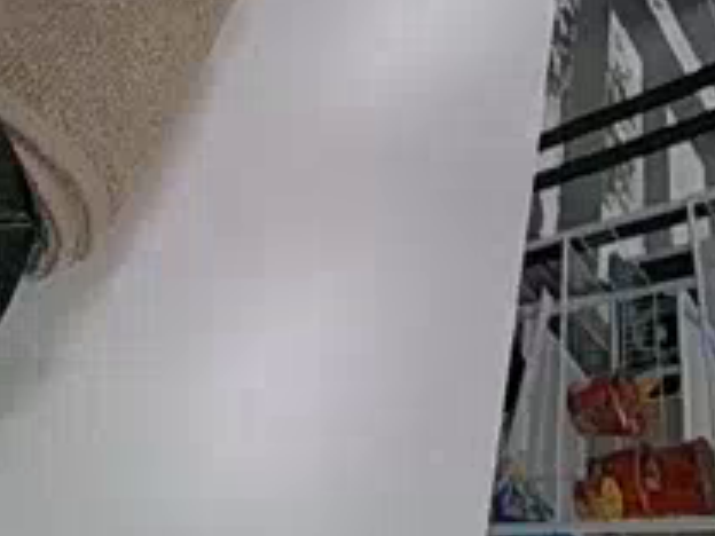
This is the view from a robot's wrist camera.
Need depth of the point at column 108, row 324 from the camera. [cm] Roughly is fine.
about 25 cm
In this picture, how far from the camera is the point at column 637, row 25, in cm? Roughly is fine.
about 465 cm
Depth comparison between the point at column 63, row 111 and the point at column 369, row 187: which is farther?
the point at column 369, row 187
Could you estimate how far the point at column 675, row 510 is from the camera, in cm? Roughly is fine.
about 139 cm
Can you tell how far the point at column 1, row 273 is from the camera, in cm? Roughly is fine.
about 17 cm
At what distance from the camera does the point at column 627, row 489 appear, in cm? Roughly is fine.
about 142 cm
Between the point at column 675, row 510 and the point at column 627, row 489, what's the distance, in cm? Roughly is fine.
about 8 cm
